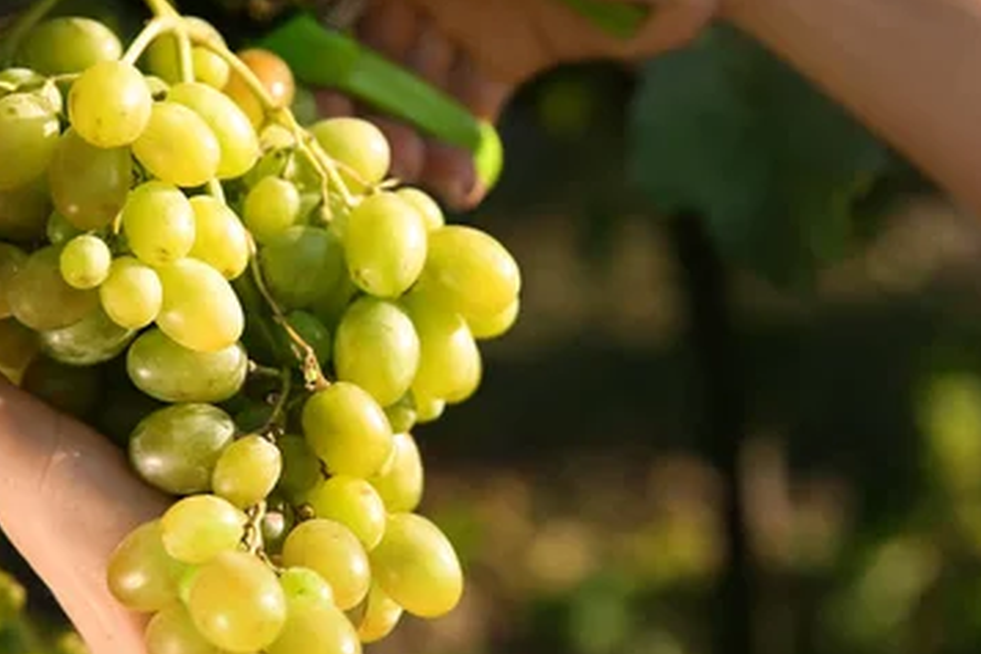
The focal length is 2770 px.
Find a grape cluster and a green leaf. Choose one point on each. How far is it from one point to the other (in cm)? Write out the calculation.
Grape cluster: at (190, 364), depth ≈ 65.2 cm
Green leaf: at (751, 155), depth ≈ 98.0 cm
Difference across the image ≈ 18.9 cm
Depth difference = 98.0 - 65.2 = 32.8 cm
Total distance = √(difference across the image² + depth difference²) = √(18.9² + 32.8²) = 37.9 cm
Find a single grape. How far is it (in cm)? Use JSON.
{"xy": [185, 369], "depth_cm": 65.2}
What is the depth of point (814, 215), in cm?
97.4
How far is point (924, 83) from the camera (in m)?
0.879
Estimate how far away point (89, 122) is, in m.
0.642
